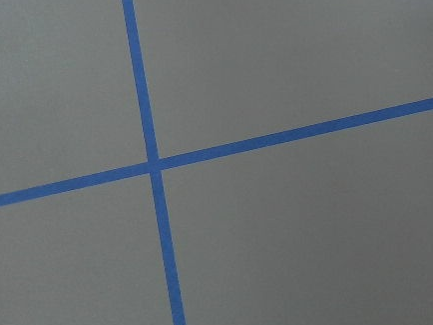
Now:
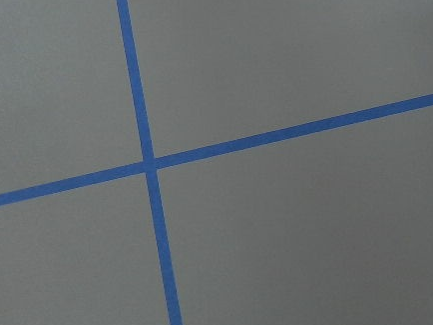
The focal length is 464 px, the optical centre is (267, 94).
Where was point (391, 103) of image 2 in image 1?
[398, 105]
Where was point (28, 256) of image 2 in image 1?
[32, 256]
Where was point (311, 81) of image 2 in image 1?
[318, 82]
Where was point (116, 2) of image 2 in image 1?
[121, 2]
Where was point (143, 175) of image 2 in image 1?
[147, 176]
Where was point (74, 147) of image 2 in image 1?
[79, 147]
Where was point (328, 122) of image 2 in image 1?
[334, 124]
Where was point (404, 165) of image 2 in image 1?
[411, 167]
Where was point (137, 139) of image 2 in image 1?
[142, 139]
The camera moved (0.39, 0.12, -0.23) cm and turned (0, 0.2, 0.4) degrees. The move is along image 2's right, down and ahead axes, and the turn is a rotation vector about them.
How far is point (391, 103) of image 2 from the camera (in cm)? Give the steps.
In image 1: (398, 105)
Lens distortion: small
With the camera's turn undone = (398, 105) rotated by (0, -0.2, -0.4) degrees = (396, 104)
Parallax in x = 396 - 391 = 5 px, too small to triangulate
Depth by eye ≈ 42.1 cm
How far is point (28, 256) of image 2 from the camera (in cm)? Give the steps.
In image 1: (32, 256)
Lens distortion: small
With the camera's turn undone = (32, 256) rotated by (0, -0.2, -0.4) degrees = (31, 258)
Parallax in x = 31 - 28 = 3 px, too small to triangulate
Depth by eye ≈ 40.3 cm
